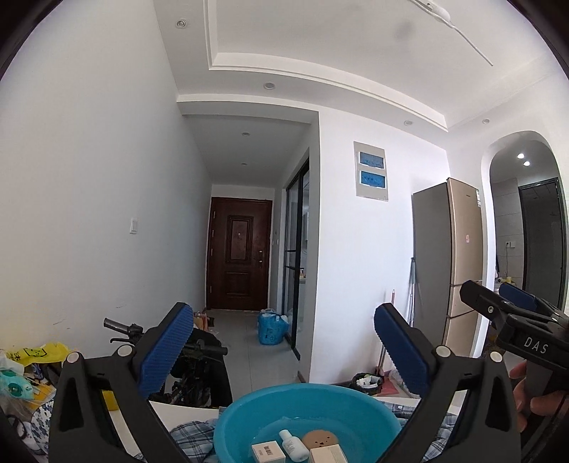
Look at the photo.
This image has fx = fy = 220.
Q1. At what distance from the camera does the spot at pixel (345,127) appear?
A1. 1.859 meters

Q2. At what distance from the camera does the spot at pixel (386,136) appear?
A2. 1.922 meters

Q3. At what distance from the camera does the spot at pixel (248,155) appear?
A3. 3.127 meters

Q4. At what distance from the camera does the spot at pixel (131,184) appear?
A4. 1.132 meters

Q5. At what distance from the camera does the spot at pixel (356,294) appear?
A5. 1.725 meters

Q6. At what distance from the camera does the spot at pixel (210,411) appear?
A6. 0.441 meters

